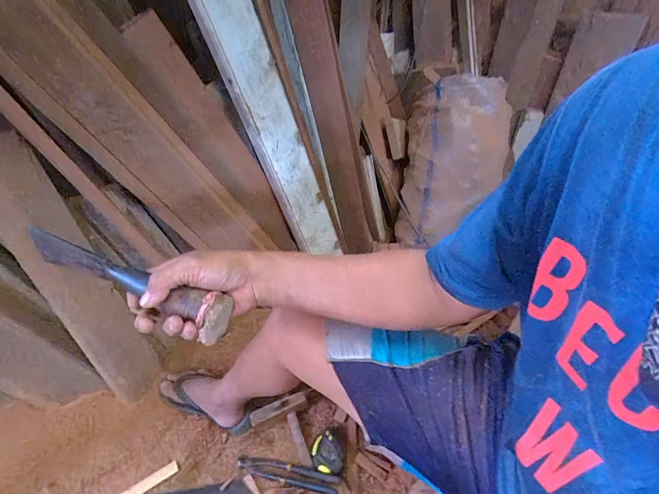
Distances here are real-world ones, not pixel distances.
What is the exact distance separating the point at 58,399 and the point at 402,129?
1.412 meters

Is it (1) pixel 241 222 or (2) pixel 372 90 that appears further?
(2) pixel 372 90

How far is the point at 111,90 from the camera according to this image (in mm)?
706

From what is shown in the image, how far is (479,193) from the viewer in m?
1.255

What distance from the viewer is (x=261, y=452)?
752mm

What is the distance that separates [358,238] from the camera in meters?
1.580

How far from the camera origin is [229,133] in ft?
2.858

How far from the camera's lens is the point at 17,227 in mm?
724

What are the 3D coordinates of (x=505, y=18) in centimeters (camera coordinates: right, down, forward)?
(69.6, -90.1, 134.5)

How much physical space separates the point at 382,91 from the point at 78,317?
134.3 cm

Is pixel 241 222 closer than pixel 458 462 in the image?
No

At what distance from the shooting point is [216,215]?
3.156 feet

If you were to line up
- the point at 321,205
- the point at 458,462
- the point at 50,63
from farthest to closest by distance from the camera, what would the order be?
the point at 321,205 > the point at 50,63 > the point at 458,462

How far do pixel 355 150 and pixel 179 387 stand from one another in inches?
43.93

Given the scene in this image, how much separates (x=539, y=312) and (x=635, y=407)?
0.291 ft

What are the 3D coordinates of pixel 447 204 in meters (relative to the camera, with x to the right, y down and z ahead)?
(0.434, -0.156, 1.252)

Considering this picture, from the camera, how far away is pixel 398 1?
155.1 cm

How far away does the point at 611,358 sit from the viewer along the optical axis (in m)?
0.237

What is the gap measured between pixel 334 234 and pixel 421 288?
718 millimetres

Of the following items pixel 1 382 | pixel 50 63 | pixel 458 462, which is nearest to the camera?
pixel 458 462

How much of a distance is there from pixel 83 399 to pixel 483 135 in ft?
4.625

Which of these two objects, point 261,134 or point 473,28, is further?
point 473,28

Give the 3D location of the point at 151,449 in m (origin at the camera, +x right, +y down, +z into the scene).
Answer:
(-0.405, 0.462, 0.776)
